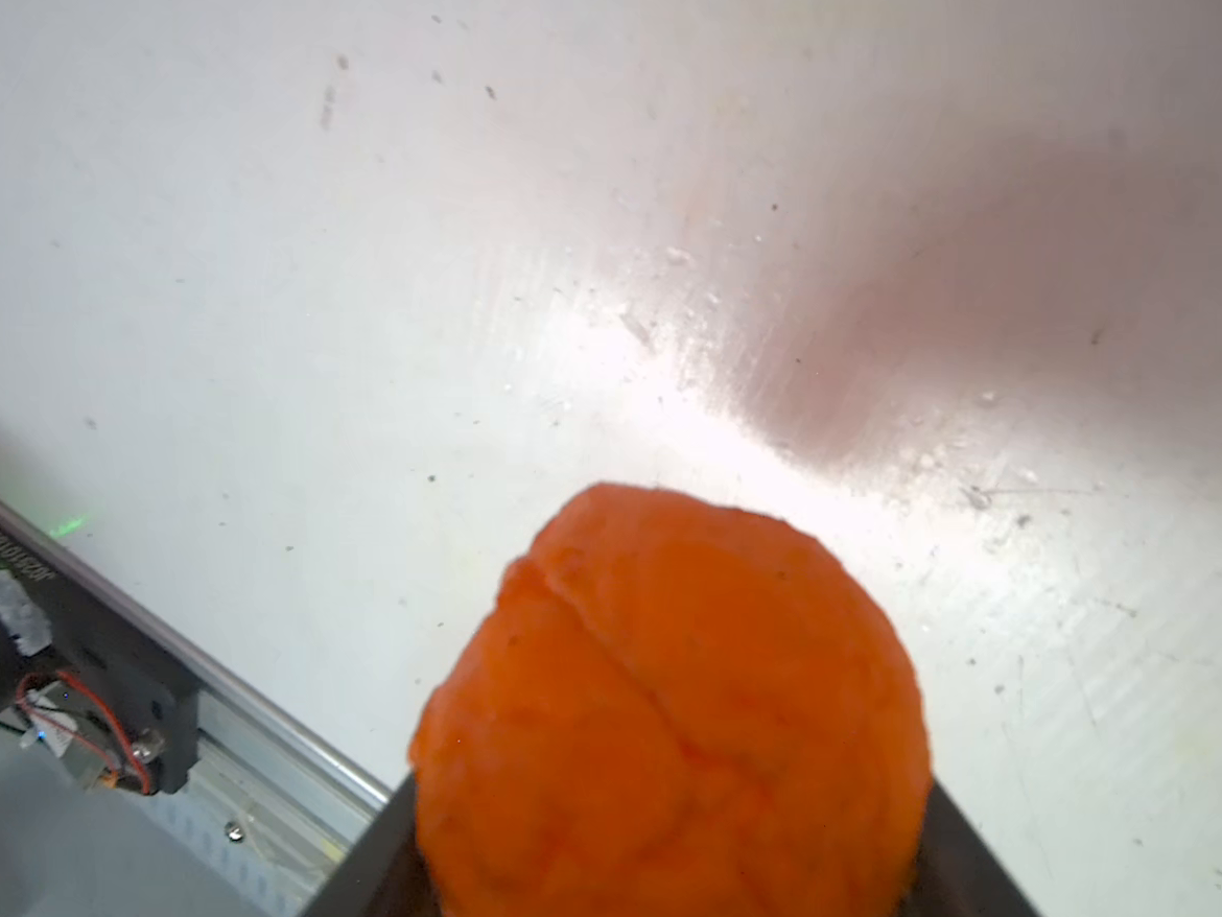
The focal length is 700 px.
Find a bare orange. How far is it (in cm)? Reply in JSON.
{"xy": [670, 721], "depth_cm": 6.7}
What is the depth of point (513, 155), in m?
0.152
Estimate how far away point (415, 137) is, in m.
0.159
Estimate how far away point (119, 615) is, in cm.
28.6
